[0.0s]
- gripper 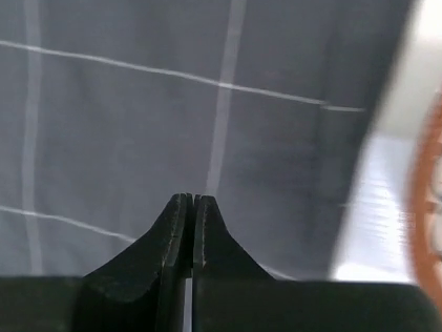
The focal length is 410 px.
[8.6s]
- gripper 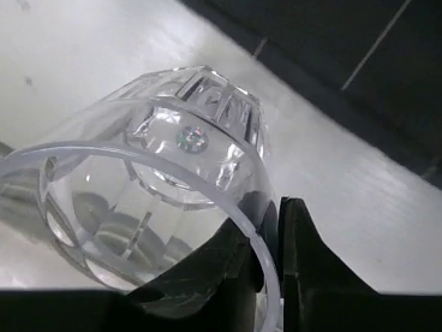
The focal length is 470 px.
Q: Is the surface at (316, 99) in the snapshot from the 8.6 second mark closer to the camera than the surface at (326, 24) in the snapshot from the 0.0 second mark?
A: nope
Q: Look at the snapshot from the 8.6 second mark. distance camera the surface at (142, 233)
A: ~18 centimetres
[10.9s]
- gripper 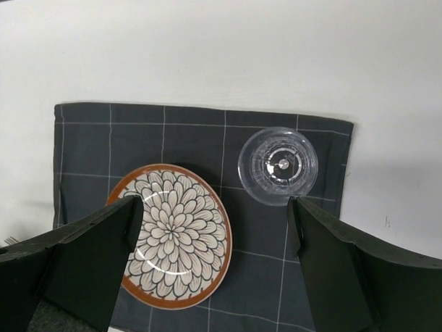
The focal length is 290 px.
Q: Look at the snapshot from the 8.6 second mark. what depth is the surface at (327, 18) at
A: ~18 centimetres
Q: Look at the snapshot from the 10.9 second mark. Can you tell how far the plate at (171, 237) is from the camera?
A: ~43 centimetres
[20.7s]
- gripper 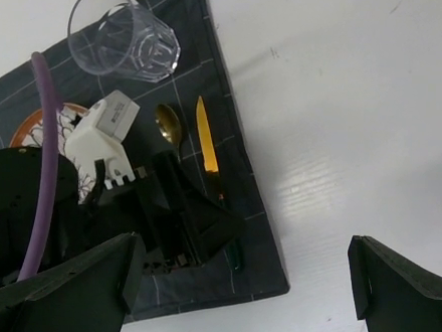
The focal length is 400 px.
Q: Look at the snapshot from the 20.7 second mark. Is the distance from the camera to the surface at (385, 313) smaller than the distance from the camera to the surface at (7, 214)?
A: yep
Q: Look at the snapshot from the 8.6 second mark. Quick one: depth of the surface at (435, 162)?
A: ~19 centimetres
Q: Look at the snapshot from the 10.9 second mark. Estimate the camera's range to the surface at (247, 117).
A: ~39 centimetres
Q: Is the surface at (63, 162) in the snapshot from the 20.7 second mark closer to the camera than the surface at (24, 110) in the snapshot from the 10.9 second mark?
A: yep
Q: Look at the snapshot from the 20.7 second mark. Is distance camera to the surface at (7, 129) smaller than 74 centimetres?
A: yep
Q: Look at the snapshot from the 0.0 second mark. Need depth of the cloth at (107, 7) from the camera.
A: ~17 centimetres
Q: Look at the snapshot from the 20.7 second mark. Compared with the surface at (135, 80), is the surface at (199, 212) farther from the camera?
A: nope
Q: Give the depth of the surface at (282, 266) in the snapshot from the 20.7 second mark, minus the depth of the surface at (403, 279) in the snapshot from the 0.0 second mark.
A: 22 centimetres
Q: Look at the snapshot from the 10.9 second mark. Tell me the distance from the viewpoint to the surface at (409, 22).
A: ~33 centimetres
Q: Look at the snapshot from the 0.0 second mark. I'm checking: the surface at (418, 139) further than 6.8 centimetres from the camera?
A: yep
